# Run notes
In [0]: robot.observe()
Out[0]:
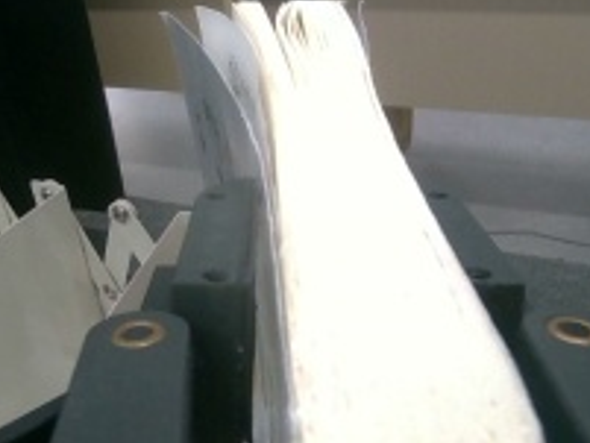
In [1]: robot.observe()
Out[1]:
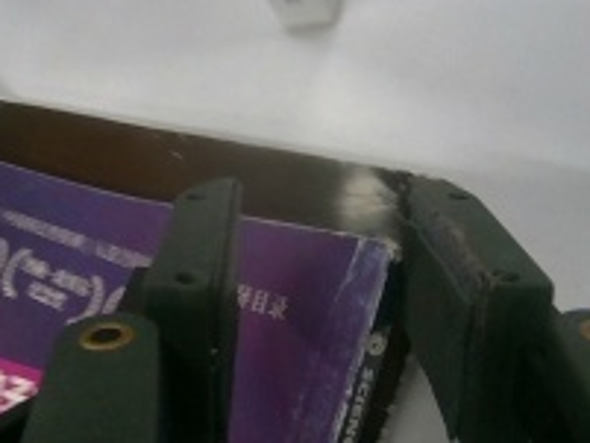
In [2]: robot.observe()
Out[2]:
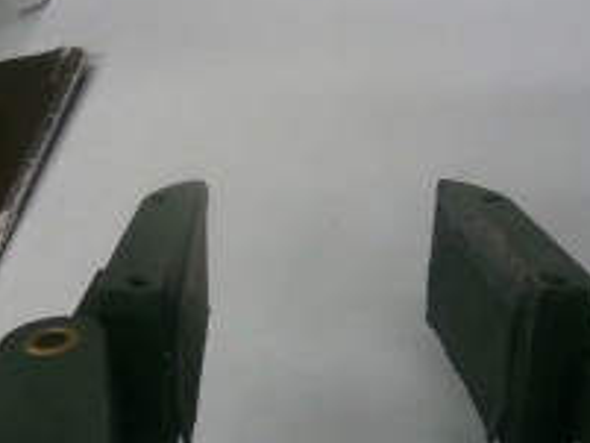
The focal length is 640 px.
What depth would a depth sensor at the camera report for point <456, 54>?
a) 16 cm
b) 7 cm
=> a)
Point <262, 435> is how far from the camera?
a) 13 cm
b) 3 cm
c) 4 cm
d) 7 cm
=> a)
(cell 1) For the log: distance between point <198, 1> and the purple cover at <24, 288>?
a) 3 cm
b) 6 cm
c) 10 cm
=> c)
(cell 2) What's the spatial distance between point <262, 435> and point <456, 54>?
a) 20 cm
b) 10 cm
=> b)
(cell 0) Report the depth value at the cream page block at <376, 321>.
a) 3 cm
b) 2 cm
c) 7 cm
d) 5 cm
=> c)
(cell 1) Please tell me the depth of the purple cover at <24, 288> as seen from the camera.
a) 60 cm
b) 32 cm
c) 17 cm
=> c)
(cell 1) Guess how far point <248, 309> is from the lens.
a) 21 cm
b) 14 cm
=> b)
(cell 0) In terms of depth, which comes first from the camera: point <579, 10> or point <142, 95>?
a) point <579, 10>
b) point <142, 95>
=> a)
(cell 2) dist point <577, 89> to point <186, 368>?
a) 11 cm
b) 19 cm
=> a)
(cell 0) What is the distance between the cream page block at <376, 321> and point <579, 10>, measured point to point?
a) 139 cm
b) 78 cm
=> a)
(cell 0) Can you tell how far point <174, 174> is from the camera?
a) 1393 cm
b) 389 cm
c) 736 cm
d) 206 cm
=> d)
